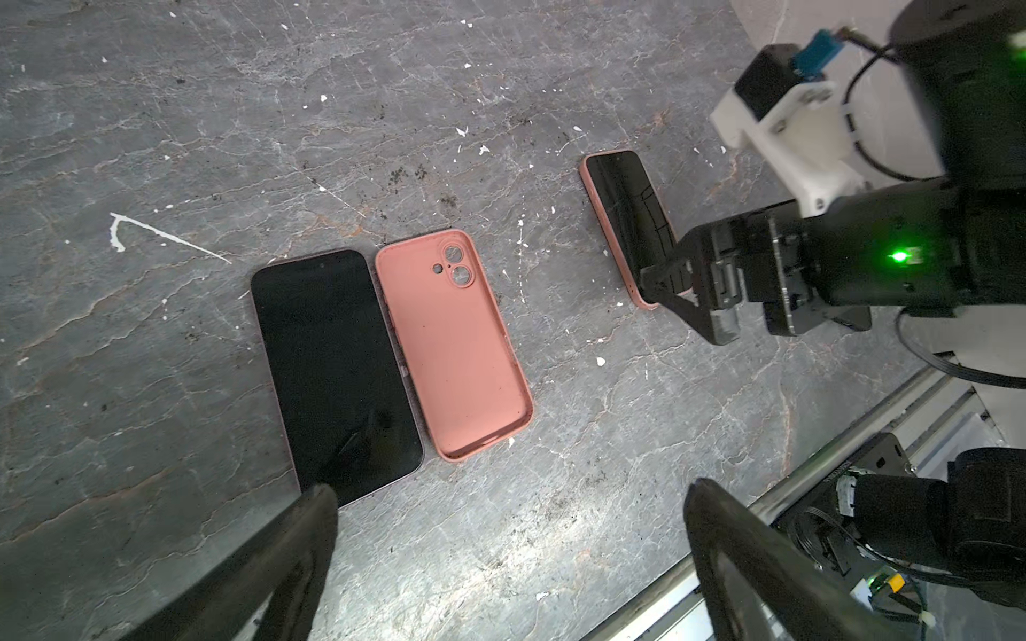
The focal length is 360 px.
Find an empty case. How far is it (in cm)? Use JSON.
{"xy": [452, 343], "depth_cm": 26.4}
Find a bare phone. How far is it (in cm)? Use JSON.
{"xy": [335, 377], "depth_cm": 23.0}
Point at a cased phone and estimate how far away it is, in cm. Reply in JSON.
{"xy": [621, 211], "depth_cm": 34.3}
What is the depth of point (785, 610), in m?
0.062
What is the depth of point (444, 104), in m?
0.326
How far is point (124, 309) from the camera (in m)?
0.208
